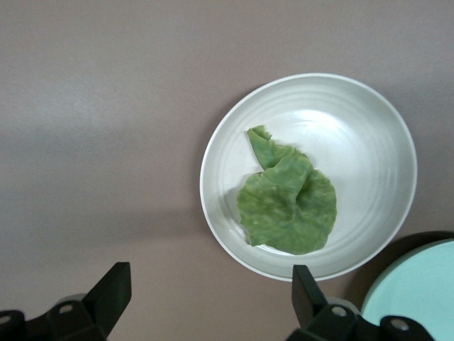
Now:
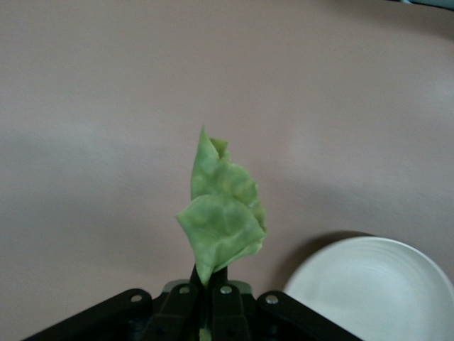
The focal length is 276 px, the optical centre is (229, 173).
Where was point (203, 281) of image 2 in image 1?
on the gripper
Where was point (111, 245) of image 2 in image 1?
[22, 175]
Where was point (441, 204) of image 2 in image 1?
[401, 12]
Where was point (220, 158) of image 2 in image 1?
moved
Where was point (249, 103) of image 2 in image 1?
out of view
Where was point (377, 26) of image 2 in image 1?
out of view
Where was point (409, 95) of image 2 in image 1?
out of view
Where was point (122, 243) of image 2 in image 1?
[32, 170]
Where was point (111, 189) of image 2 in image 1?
out of view
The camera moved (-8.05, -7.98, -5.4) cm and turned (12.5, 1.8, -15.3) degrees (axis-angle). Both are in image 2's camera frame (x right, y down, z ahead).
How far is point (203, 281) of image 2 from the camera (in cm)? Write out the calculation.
In image 1: it moves with the camera, so can't triangulate
Depth ≈ 12.8 cm
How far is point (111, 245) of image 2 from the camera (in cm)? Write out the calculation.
In image 1: (22, 175)
Lens distortion: small
Corrected for the turn = (22, 175) rotated by (-12.5, -1.8, 15.3) degrees = (6, 178)
Disparity in x = 6 - 111 = -105 px
Pixels from centre = 6 - 229 = -223 px
Depth = (focal length · move right - pixels from centre · move ahead) / disparity = (276 · (-8.05) - (-223) · (-5.4)) / (-105) = (-2221.8 - 1204.2) / (-105) = -3426 / (-105) = 32.6 cm
